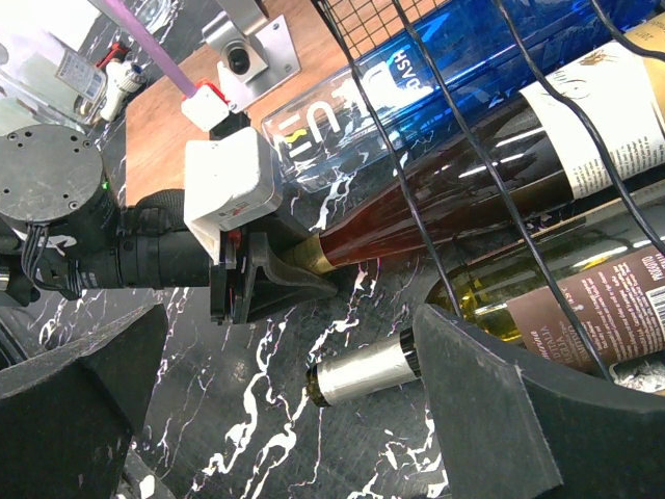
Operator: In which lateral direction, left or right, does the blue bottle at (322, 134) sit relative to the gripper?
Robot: Right
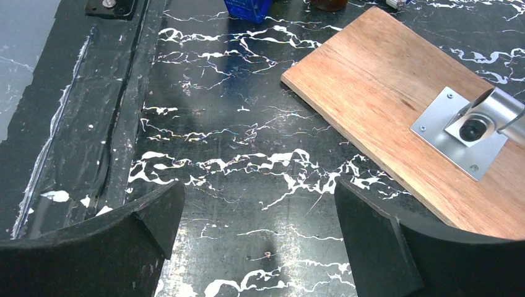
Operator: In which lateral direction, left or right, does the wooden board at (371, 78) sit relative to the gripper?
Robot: Right
